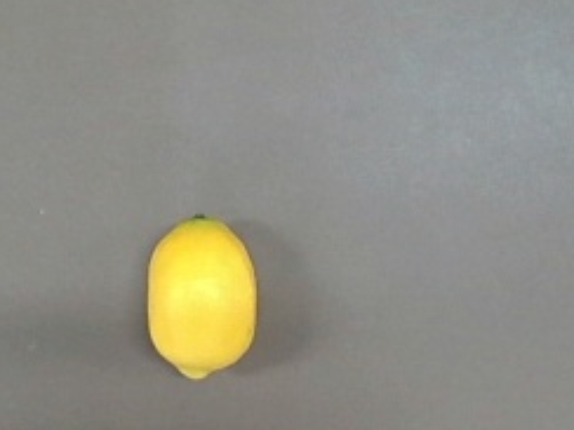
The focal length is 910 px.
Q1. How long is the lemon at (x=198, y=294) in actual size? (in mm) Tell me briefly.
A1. Measured end to end, the lemon at (x=198, y=294) is approximately 91 mm.

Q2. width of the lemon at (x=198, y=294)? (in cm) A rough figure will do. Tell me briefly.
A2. The true width of the lemon at (x=198, y=294) is 6 cm.

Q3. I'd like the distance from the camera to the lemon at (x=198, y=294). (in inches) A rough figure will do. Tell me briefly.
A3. Seen from the camera, the lemon at (x=198, y=294) lies at a depth of 19 in.

